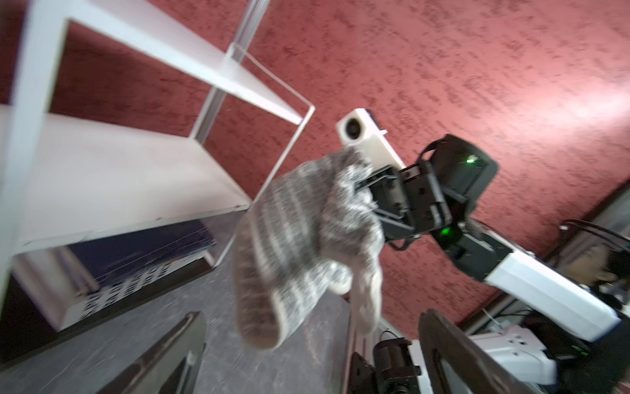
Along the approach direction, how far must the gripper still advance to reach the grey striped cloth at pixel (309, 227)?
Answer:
Approximately 7.2 cm
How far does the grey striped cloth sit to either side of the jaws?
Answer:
0.2 cm left
